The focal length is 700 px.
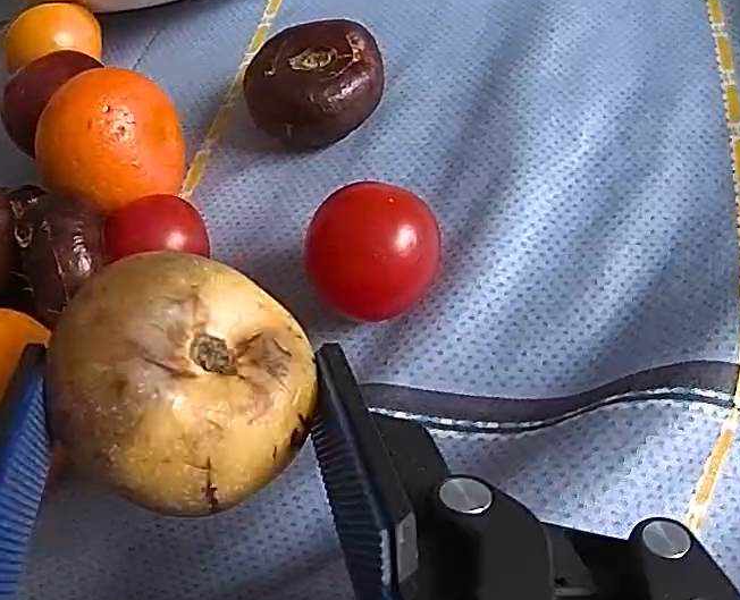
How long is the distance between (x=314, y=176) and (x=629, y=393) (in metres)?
0.11

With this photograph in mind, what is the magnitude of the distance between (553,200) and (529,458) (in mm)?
66

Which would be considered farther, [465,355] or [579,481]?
[465,355]

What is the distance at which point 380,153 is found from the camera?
0.635ft

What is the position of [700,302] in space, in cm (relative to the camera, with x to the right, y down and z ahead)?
(7.4, 0.3, 14.3)

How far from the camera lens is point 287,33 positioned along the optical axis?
20.0 centimetres

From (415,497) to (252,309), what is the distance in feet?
0.14

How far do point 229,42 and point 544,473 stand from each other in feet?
0.61

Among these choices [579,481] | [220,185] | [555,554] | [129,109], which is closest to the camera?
[555,554]

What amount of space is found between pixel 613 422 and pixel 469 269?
52 mm

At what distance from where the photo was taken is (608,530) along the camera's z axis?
4.65 inches

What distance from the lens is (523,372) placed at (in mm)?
149

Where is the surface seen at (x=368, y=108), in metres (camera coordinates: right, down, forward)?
(0.000, -0.054, 0.193)

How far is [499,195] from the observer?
0.17 meters

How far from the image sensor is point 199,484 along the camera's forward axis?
4.14 inches

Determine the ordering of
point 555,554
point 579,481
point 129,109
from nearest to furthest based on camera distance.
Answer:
point 555,554
point 579,481
point 129,109

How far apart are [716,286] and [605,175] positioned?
0.140ft

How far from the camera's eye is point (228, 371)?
10.7cm

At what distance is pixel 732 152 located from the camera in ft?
0.53

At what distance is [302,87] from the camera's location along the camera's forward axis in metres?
0.19

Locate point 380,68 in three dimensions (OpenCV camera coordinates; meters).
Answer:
(0.005, -0.066, 0.194)

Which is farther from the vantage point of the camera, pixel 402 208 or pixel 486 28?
pixel 486 28

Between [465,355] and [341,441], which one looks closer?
[341,441]
